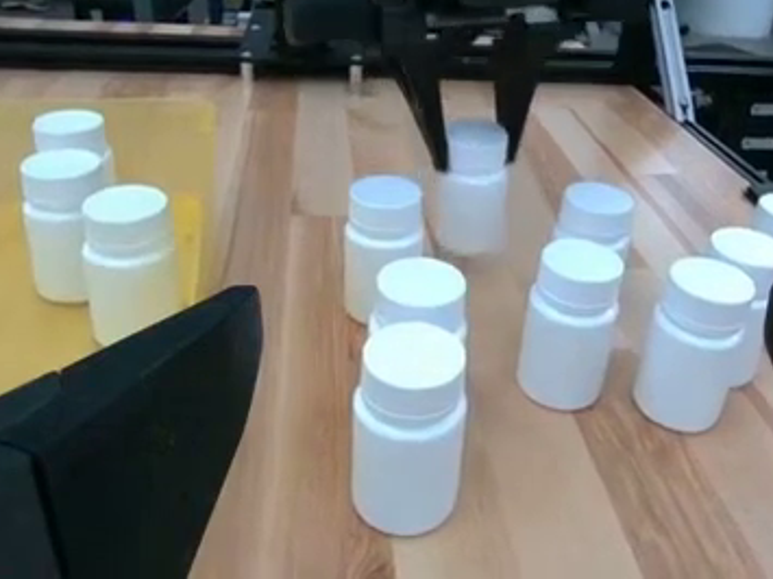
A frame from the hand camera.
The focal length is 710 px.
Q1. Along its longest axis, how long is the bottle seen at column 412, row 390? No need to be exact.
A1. 3 inches

